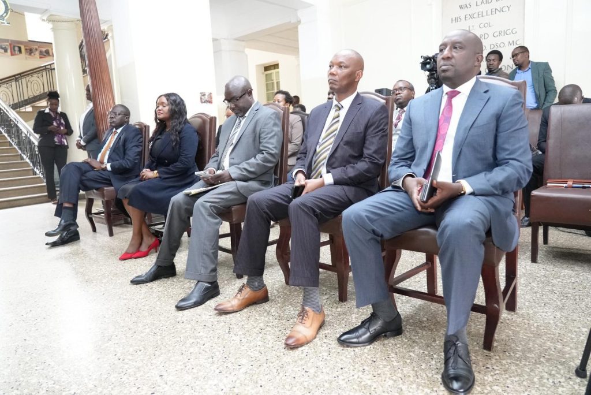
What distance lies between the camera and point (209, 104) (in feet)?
16.2

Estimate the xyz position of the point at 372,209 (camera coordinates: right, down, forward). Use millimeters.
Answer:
(293, 45, 1558)

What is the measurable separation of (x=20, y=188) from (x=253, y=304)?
6123 millimetres

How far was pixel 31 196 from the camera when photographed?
20.8 ft

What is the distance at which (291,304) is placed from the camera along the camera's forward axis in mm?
2027

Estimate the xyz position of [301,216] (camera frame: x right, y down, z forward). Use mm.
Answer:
(26, 80, 1751)

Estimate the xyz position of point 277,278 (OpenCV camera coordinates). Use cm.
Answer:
(-11, 48, 241)

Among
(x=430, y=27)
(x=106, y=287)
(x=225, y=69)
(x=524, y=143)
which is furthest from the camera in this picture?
(x=225, y=69)

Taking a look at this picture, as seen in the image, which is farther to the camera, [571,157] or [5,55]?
[5,55]

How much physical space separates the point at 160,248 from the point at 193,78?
9.59 ft

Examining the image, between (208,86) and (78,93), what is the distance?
3.04m

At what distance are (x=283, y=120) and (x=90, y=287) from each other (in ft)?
4.99

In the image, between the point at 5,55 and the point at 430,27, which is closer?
the point at 430,27

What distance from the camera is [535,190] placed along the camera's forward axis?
2.38 meters

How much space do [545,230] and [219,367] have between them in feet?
8.00

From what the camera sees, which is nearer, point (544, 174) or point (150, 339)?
point (150, 339)

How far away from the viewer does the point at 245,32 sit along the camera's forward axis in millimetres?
8258

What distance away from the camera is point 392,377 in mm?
1365

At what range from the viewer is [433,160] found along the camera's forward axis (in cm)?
166

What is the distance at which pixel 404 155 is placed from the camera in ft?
5.93

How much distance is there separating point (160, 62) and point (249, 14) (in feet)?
13.8

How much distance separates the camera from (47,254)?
128 inches

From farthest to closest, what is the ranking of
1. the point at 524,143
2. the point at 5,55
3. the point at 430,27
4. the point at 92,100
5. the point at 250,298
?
the point at 5,55 → the point at 430,27 → the point at 92,100 → the point at 250,298 → the point at 524,143
